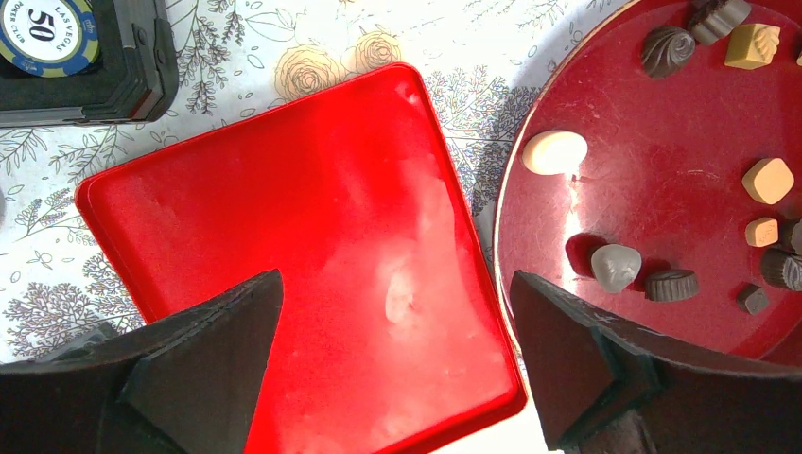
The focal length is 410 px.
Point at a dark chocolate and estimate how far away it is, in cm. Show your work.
Location: (670, 46)
Edges: (649, 34), (681, 67)
Size in the image = √((681 − 649)² + (67 − 34)²) = 46 px
Actual size ≈ 2.8 cm
Distance from the camera = focal length × actual size / size in the image = 410 × 2.8 / 46 = 25.0 cm
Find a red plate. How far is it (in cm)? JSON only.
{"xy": [313, 193], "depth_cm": 24.2}
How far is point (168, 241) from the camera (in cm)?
23.6
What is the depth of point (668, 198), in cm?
27.5
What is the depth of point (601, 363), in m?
0.083
